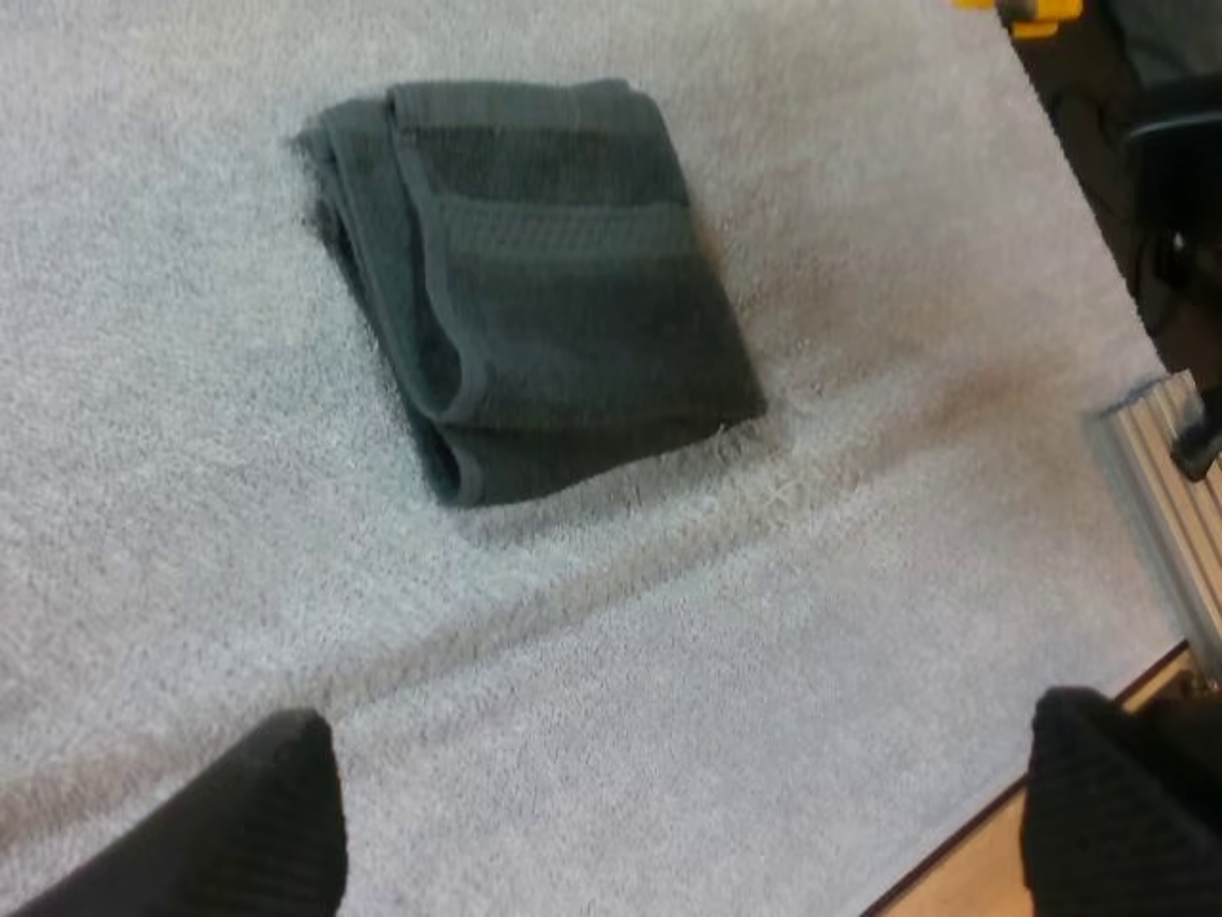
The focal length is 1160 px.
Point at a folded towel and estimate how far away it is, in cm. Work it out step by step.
Pixel: (545, 289)
Opposite edges: (458, 82), (598, 472)
Span in pixels = √((598 - 458)² + (472 - 82)²) = 414 px
Physical span ≈ 15.9 cm
Depth = focal length × physical span / span in pixels = 1160 × 15.9 / 414 = 44.6 cm
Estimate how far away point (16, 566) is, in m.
0.333
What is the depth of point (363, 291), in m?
0.411
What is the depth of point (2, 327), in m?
0.347
